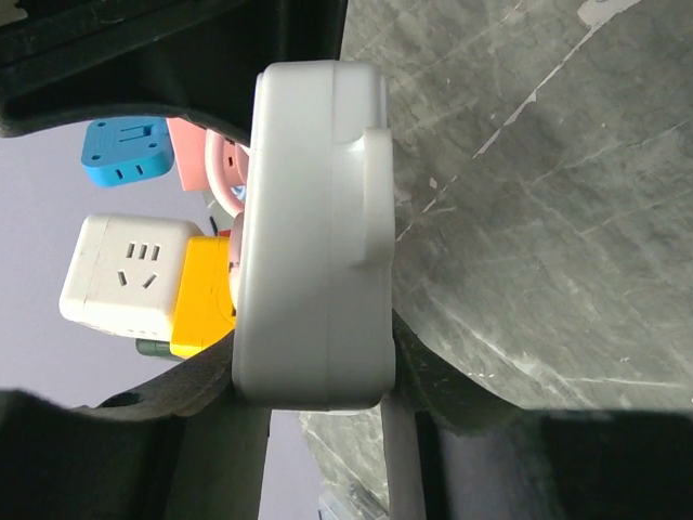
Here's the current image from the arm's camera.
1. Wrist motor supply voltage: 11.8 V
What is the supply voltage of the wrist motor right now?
The wrist motor's supply voltage is 11.8 V.
2. Tell me if pixel x=692, y=55 is nearer to the camera than 400 mm.
yes
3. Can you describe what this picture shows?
A gripper holds a white plastic object above a grey marbled surface, with colourful plug adapters and other items on a pale surface to the left.
4. If you measured from the camera, how much farther would pixel x=64, y=277 be than pixel x=538, y=237?
378 mm
5. So how far away from us is pixel x=218, y=334 in this picture?
212 mm
6. Does the white power strip located at x=313, y=228 or pixel x=428, y=469 sit farther from the camera?
the white power strip located at x=313, y=228
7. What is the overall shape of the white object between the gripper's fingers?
A long block with rounded corners
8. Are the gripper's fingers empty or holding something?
Holding something
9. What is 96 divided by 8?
96 divided by 8 is 12.
